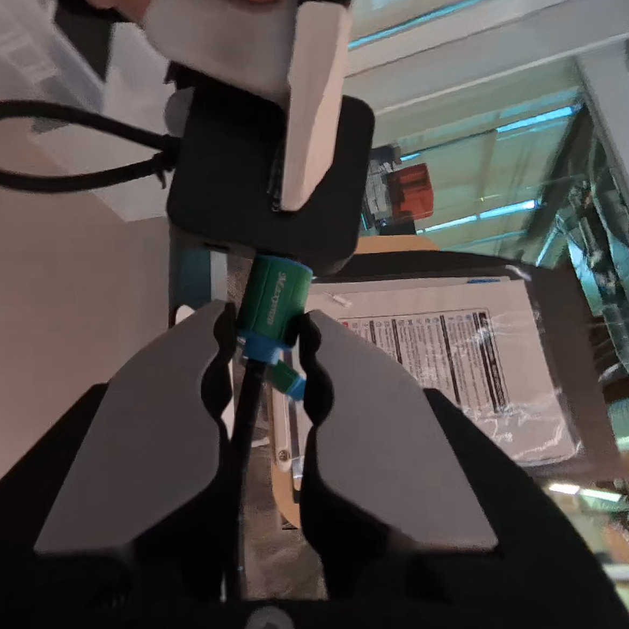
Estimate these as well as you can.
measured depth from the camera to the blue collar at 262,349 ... 5.1 inches
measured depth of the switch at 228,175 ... 5.3 inches
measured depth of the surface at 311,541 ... 3.0 inches
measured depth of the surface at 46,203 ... 14.3 inches
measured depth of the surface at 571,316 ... 23.8 inches
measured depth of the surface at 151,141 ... 5.7 inches
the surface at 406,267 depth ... 21.8 inches
